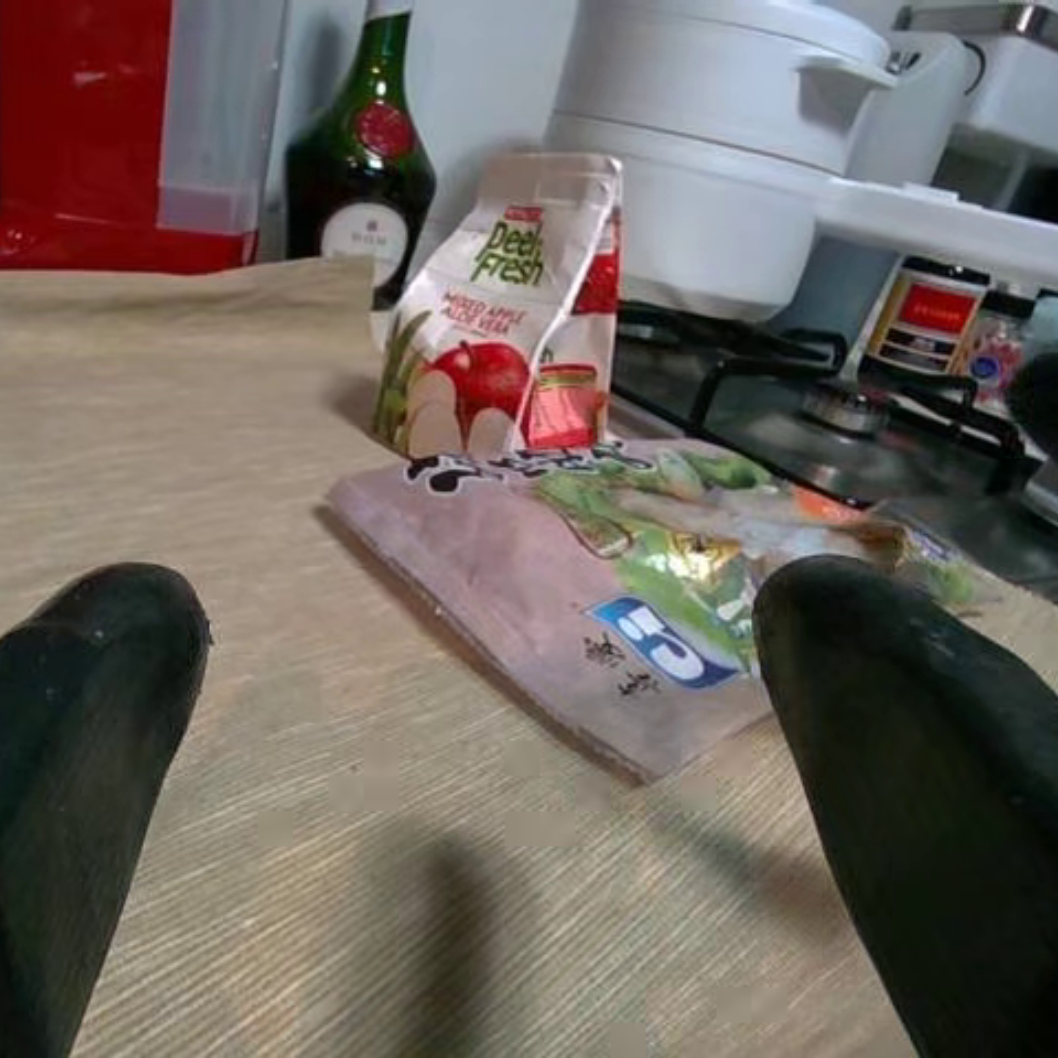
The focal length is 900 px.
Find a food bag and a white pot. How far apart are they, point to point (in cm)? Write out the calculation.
Food bag: pixel (499, 351), depth: about 29.9 cm
White pot: pixel (774, 78), depth: about 48.4 cm
Gap across the image: about 25.2 cm
Depth gap = 48.4 - 29.9 = 18.5 cm
Total distance = sqrt(gap across the image^2 + depth gap^2) = sqrt(25.2^2 + 18.5^2) = 31.3 cm
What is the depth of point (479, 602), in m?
0.211
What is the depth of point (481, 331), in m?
0.306
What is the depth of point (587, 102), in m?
0.516
